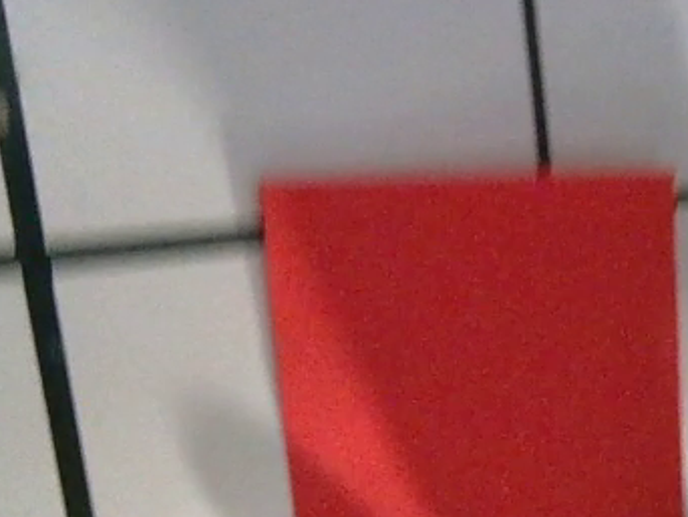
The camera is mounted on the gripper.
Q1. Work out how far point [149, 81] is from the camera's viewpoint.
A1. 13 cm

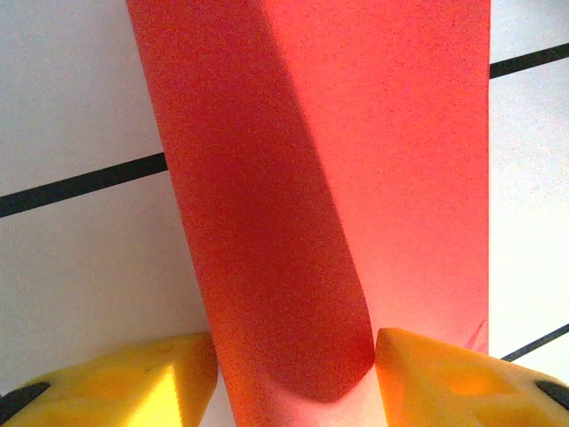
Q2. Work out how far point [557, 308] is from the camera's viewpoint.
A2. 13 cm

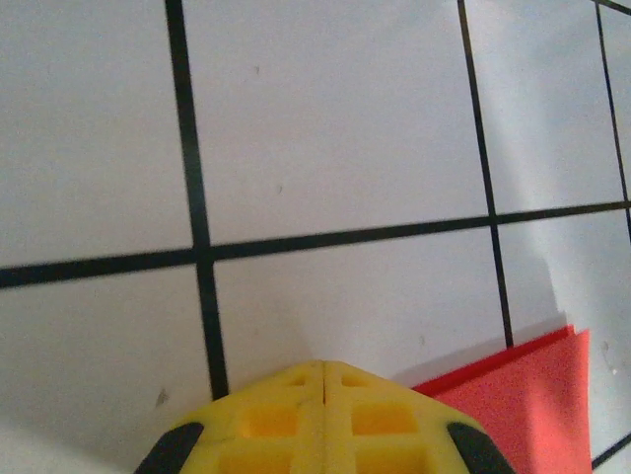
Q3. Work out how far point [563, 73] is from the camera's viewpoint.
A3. 17 cm

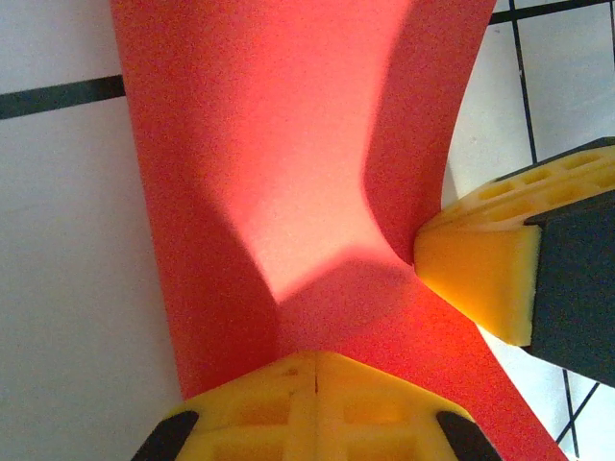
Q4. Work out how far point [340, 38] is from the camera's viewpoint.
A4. 9 cm

